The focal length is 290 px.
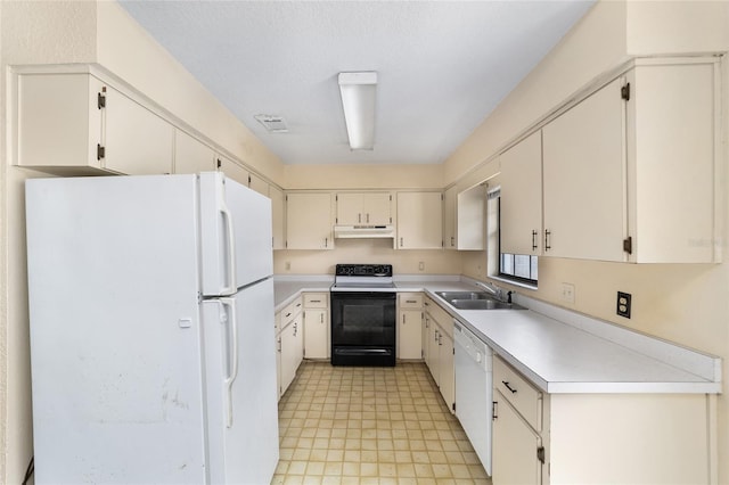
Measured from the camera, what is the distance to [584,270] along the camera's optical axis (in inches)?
67.4

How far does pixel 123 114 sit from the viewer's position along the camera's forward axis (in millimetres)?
1347

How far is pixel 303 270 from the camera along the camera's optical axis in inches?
161

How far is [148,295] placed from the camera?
1.16 meters

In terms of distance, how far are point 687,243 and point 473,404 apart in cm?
140

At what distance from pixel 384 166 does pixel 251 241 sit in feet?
8.89

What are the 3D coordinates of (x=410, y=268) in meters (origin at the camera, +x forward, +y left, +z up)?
(4.05, -0.64, -0.36)

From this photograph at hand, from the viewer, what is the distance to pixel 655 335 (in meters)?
1.30

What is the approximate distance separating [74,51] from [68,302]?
1022 millimetres

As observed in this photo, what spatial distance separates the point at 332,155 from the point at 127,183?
253 cm

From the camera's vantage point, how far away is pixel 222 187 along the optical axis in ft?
3.92

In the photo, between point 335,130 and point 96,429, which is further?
point 335,130

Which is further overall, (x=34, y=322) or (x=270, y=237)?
(x=270, y=237)

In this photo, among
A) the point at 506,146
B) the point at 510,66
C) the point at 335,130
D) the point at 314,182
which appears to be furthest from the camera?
the point at 314,182

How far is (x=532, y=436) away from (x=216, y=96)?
8.81ft

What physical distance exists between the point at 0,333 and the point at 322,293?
2.61 metres

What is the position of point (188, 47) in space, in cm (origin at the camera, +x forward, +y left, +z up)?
(154, 93, 103)

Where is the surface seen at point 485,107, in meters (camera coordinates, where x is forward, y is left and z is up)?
(2.25, -0.94, 1.04)

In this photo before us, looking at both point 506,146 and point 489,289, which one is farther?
point 489,289

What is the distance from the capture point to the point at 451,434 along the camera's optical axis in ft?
7.42

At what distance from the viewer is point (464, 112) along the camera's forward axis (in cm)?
233

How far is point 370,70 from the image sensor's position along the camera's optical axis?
1.74 metres

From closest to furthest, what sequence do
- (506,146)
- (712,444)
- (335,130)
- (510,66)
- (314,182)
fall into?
(712,444) → (510,66) → (506,146) → (335,130) → (314,182)
